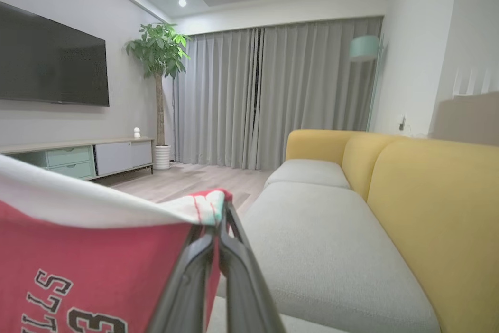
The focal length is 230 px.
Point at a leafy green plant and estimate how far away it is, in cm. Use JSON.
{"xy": [155, 49], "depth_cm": 291.2}
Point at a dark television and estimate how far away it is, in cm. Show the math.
Position in the image: (41, 60)
Edges: (36, 101), (42, 17)
Apparent size = sqrt((42 - 36)**2 + (101 - 17)**2) = 84 px
Physical size ~ 71.3 cm
Distance from the camera = focal length * physical size / apparent size = 230 * 71.3 / 84 = 195.2 cm
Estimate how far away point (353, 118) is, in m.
3.077
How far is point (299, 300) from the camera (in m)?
0.539
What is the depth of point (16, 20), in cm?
173.9
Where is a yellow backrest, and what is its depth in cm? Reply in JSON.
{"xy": [442, 197], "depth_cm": 60.1}
